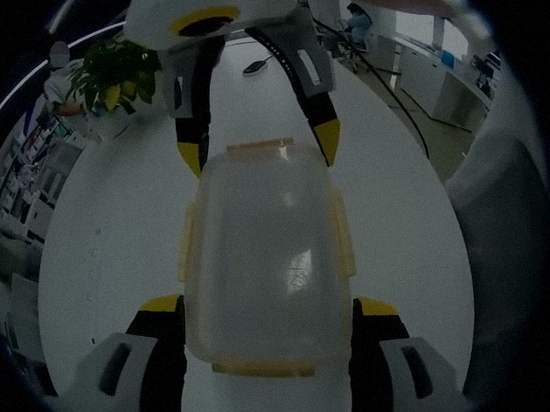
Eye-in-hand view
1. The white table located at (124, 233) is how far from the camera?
0.221 m.
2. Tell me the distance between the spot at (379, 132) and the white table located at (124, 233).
0.453 m.
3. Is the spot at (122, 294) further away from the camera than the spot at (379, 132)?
No.
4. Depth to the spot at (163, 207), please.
0.233 m.
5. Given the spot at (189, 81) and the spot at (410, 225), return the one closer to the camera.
The spot at (189, 81).
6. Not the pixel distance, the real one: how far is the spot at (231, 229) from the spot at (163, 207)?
0.141 m.
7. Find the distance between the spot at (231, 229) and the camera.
0.164 m.
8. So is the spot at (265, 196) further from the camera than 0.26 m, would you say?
No.
